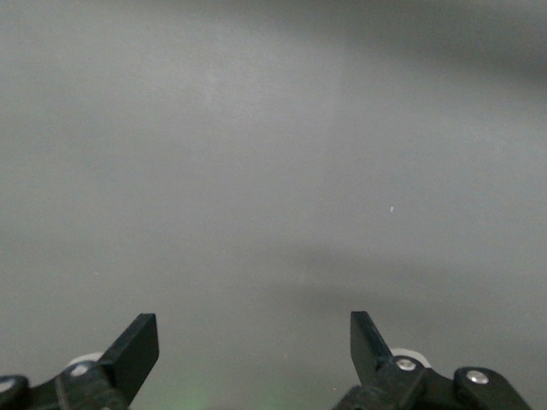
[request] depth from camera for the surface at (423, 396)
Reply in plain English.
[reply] About 9.7 centimeters from the camera.
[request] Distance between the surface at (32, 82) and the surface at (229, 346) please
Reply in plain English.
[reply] About 58.6 centimeters, straight-line.
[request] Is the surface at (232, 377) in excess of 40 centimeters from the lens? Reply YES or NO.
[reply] YES
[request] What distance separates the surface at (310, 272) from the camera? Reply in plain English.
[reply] 60.2 centimeters or so.
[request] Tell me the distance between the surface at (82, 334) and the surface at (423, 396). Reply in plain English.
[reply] My estimate is 71.1 centimeters.
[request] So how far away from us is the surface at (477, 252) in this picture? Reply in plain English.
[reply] Close to 58.6 centimeters.
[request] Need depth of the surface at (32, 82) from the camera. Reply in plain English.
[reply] 56.3 centimeters or so.
